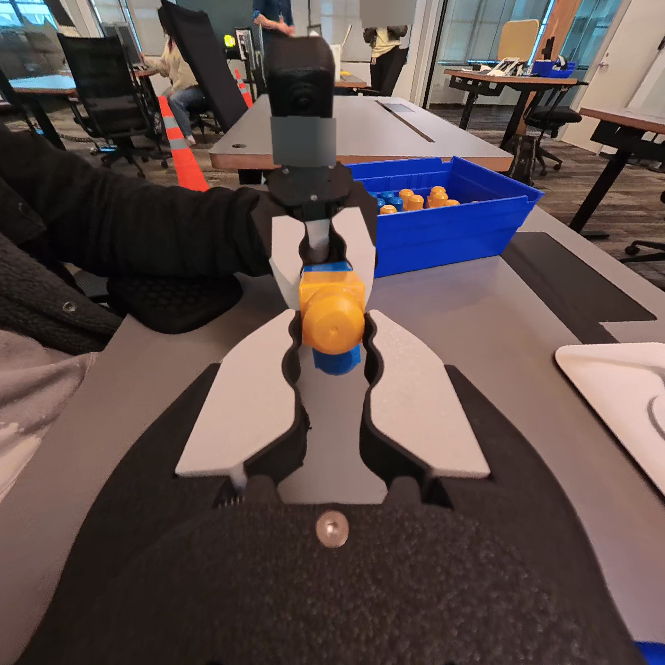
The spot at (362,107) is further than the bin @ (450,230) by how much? 0.85 meters
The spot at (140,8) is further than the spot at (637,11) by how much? 0.99 meters
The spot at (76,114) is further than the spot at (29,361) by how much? 2.26 meters
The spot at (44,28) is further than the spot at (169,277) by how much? 3.51 meters
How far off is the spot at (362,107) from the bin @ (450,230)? 1.21 meters
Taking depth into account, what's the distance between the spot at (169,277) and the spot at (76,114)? 3.56 meters
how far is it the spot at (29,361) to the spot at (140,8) 7.20 meters
